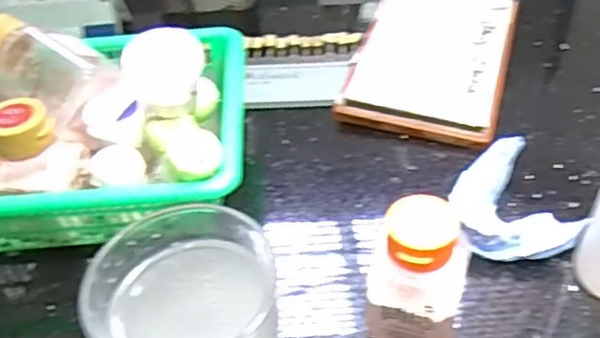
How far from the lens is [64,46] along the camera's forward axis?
0.357m

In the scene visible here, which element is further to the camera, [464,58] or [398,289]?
[464,58]

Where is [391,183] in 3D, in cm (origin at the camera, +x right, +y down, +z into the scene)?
(5.2, 0.8, 37.2)

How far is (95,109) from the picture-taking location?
34.7 centimetres

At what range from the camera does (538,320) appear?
0.304 meters

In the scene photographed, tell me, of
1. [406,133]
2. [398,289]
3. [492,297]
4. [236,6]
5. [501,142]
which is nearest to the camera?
[398,289]

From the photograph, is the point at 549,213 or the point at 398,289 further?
the point at 549,213

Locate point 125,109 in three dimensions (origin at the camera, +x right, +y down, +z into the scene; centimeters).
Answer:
(-9.1, -3.1, 34.9)

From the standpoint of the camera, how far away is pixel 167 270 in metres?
0.258

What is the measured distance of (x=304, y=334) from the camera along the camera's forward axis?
30.8 centimetres

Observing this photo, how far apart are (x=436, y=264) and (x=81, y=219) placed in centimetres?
18.0

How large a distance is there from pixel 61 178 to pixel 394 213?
175 millimetres

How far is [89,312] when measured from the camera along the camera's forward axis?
220 mm

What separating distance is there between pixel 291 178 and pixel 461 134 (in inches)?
4.10

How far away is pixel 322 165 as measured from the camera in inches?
15.24

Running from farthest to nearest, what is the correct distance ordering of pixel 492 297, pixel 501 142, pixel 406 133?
1. pixel 406 133
2. pixel 501 142
3. pixel 492 297

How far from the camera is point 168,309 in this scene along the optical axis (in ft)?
0.846

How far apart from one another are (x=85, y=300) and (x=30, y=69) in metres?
0.174

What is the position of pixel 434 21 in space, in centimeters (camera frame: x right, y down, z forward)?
(9.3, -10.2, 44.9)

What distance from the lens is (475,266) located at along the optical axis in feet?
1.075

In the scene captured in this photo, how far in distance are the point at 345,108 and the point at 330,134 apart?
18 mm

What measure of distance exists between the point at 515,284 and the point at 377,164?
0.351 feet
